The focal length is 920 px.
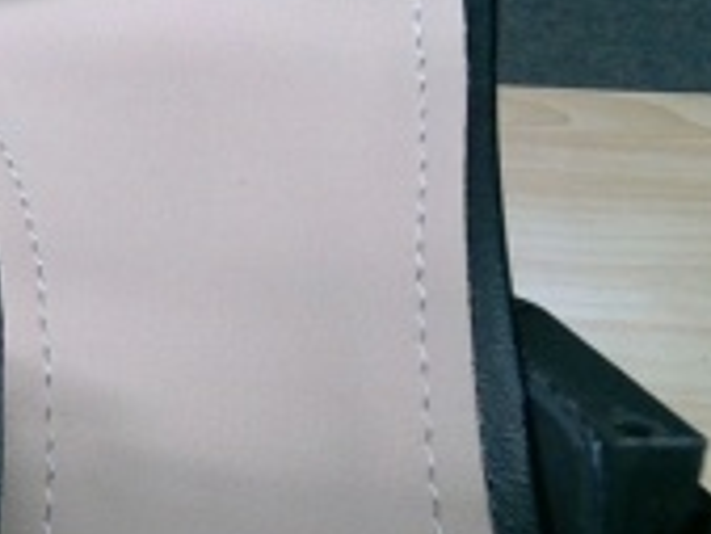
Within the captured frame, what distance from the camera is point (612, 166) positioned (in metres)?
0.577

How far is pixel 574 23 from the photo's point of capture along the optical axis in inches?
53.06

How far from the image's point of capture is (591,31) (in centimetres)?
134.5

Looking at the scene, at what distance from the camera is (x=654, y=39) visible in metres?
1.353

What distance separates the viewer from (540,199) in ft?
1.851

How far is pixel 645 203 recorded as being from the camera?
0.571 meters

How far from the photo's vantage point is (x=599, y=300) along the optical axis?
21.52 inches
